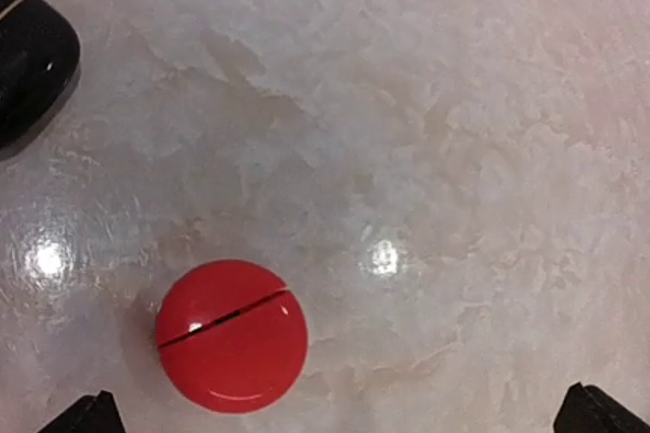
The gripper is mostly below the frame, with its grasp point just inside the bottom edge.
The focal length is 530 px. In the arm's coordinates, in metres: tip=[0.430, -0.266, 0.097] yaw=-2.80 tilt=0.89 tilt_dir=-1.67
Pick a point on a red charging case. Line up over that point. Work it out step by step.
Red charging case: pixel (233, 335)
Where the gripper would land: (237, 394)
Error right in the picture: about -0.002 m
Error up in the picture: about 0.018 m
Picture right, in the arm's axes = (cos(yaw), sin(yaw)) = (cos(-2.80), sin(-2.80)) = (-0.942, -0.335)
Picture up, in the arm's axes = (-sin(yaw), cos(yaw)) = (0.335, -0.942)
Move = error right * picture right + error up * picture up = -0.002 * (-0.942, -0.335) + 0.018 * (0.335, -0.942) = (0.008, -0.016) m
New position = tip + move = (0.430, -0.266) + (0.008, -0.016) = (0.438, -0.282) m
Distance to move = sqrt(0.008^2 + (-0.016)^2) = 0.018 m
Lined up before moving (within 0.02 m)? 0.018 < 0.02, so yes
